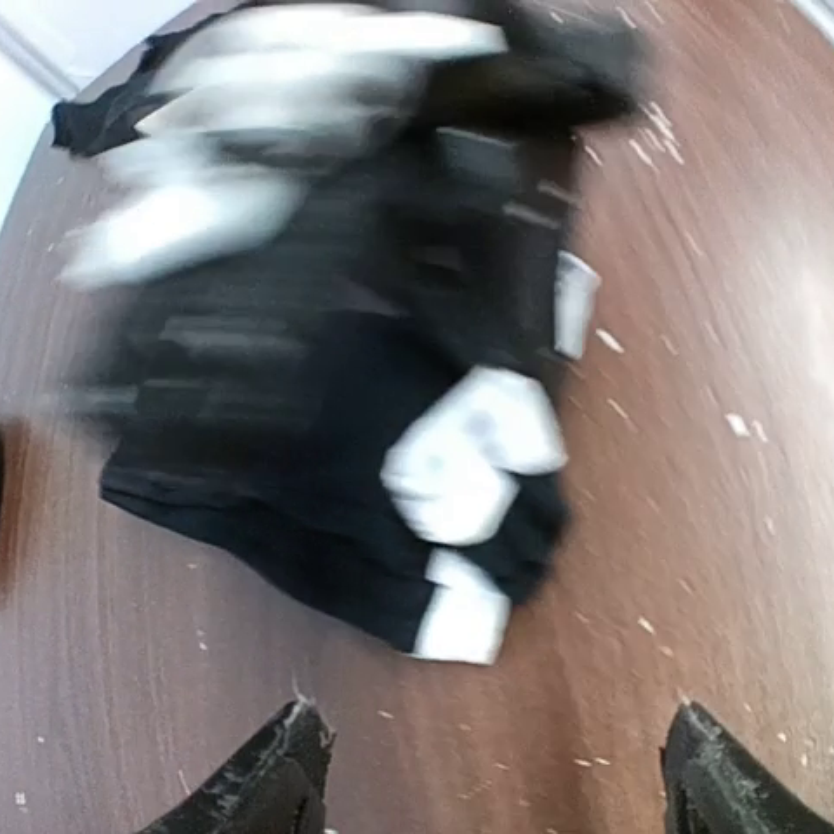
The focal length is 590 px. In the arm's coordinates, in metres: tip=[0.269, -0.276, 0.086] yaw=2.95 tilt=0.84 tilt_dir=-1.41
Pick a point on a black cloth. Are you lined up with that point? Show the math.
Black cloth: at (344, 574)
Where the gripper would land, going straight down: (580, 698)
Error right in the image ≈ -0.071 m
Error up in the image ≈ 0.037 m
Image right, in the arm's axes = (cos(yaw), sin(yaw)) = (cos(2.95), sin(2.95)) = (-0.982, 0.190)
Image up, in the arm's axes = (-sin(yaw), cos(yaw)) = (-0.190, -0.982)
Move = error right × image right + error up × image up = -0.071 × (-0.982, 0.190) + 0.037 × (-0.190, -0.982) = (0.063, -0.050) m
New position = tip + move = (0.269, -0.276) + (0.063, -0.050) = (0.332, -0.326) m
Length of the move = √(0.063² + (-0.050)²) = 0.080 m
Lined up (within 0.02 m)? 0.080 ≥ 0.02, so no
